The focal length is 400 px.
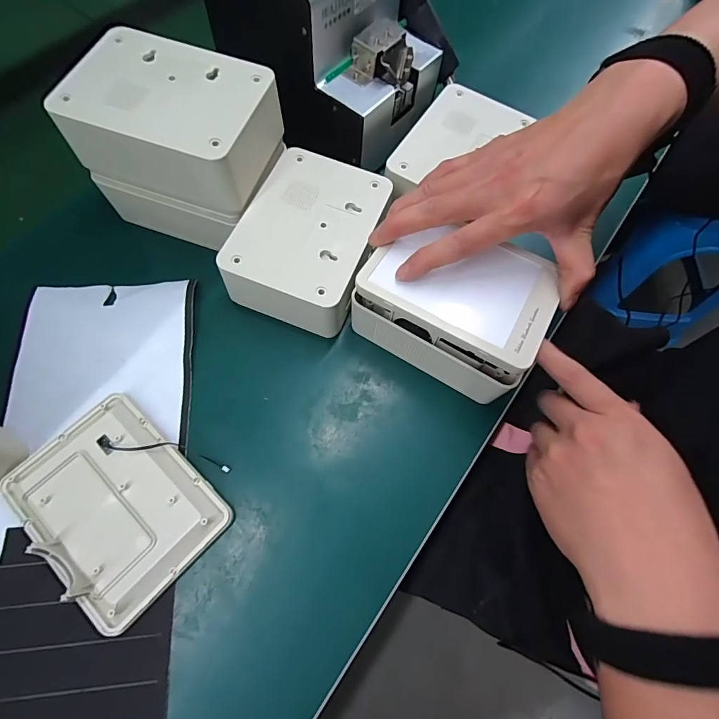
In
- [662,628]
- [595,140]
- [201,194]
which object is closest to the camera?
[662,628]

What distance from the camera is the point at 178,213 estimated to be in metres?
0.337

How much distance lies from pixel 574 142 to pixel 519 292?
0.324 feet

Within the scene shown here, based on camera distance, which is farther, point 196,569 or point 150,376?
point 150,376

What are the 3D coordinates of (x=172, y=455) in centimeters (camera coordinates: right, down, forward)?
(-13.6, 6.9, 29.0)

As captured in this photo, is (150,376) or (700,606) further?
(150,376)

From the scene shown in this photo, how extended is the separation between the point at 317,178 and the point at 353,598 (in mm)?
327

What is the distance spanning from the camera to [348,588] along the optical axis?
0.919ft

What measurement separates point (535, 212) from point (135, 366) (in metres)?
0.315

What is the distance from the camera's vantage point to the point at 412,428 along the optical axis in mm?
323

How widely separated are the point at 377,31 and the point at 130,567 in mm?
455

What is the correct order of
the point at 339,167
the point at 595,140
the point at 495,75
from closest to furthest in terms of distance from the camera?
the point at 595,140
the point at 339,167
the point at 495,75

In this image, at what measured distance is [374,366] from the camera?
0.338 metres

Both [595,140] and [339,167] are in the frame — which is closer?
[595,140]

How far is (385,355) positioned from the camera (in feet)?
1.127

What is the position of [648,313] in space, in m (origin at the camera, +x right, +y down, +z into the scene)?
(0.762, -0.122, 1.052)

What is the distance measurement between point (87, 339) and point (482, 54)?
2.168 feet

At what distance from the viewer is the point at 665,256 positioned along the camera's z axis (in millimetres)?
872

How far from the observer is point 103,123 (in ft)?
0.901

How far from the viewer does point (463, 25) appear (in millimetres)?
568

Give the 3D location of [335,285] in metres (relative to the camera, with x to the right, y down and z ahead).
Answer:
(-0.018, -0.057, 0.303)

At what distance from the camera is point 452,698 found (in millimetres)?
912

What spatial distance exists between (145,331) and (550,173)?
320 mm
